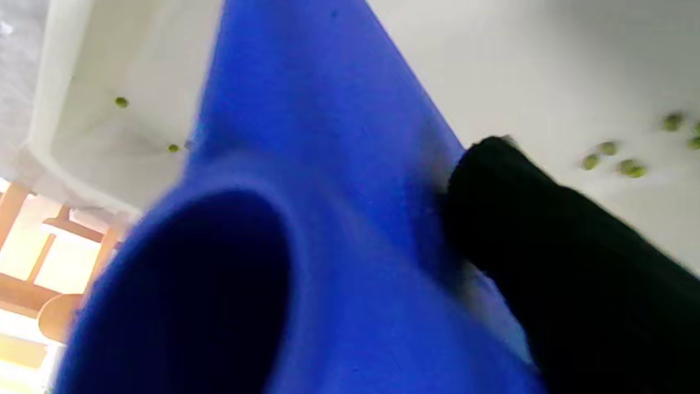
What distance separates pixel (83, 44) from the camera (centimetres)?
Looks like 14.4cm.
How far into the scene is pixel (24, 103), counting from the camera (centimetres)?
26.6cm, roughly.
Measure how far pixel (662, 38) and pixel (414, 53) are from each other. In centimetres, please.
approx 7.3cm
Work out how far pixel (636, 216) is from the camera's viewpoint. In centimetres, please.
About 21.0cm from the camera.
